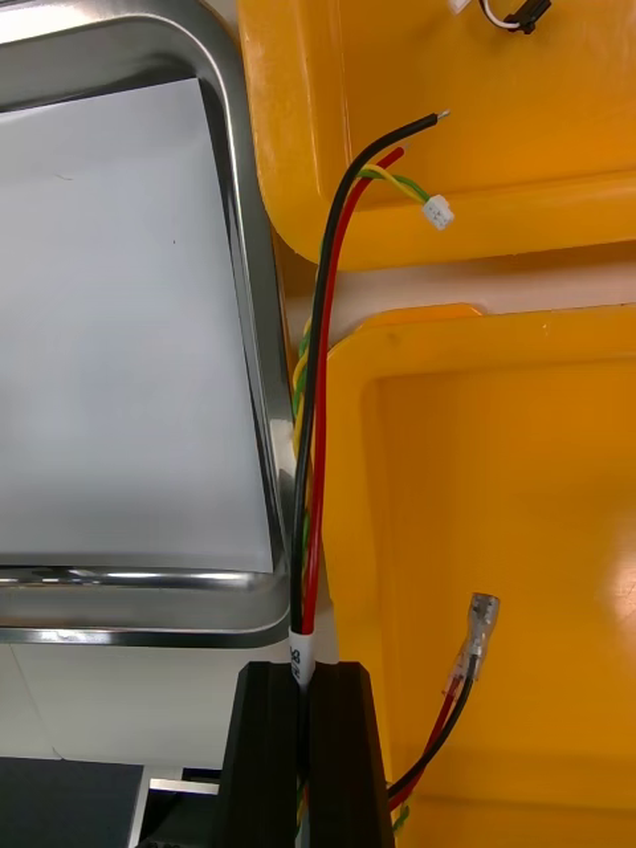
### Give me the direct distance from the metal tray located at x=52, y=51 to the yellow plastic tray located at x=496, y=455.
22.2 cm.

